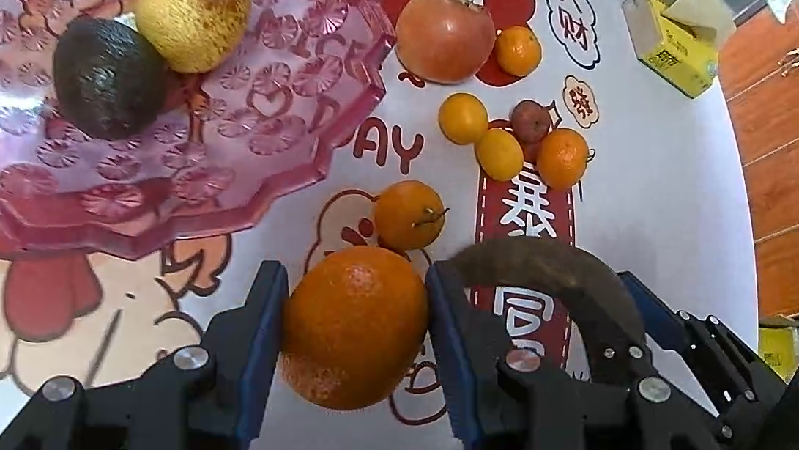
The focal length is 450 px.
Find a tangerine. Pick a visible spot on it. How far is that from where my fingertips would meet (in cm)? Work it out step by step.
Where the fingertips would meet: pixel (348, 279), depth ≈ 13.1 cm
Tangerine: pixel (411, 212), depth ≈ 24.3 cm
Ahead = object depth - fingertip depth = 24.3 - 13.1 = 11.2 cm
Right of the fingertips ≈ 3.4 cm
Down from the fingertips ≈ -0.7 cm
Straight-line distance = √(ahead² + right² + down²) = √(11.2² + 3.4² + (-0.7)²) = 11.7 cm
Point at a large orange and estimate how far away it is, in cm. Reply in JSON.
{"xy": [358, 311], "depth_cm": 10.0}
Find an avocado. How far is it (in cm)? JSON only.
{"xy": [110, 75], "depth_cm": 18.5}
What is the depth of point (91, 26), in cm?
18.9
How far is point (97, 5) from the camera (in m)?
0.250
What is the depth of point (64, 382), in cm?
6.5
